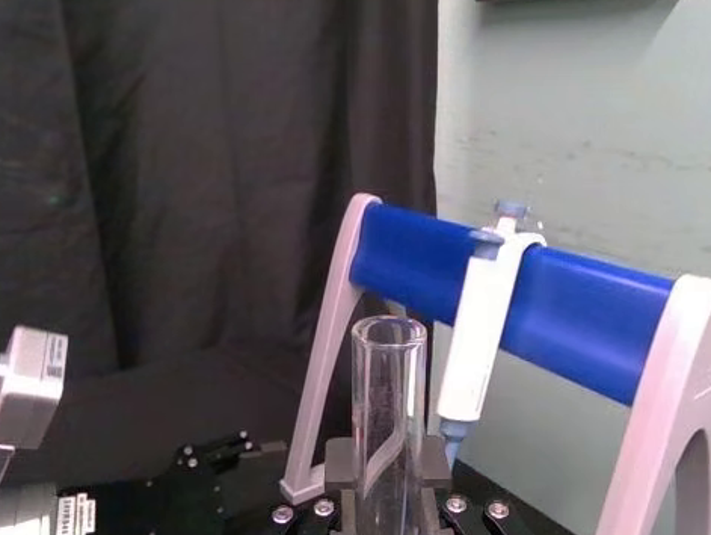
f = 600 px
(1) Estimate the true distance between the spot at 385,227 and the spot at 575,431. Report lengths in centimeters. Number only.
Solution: 55.8
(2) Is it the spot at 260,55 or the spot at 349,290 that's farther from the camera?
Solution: spot at 260,55
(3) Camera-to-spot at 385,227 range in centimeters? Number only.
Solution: 48.1
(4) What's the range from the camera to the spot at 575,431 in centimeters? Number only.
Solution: 86.9
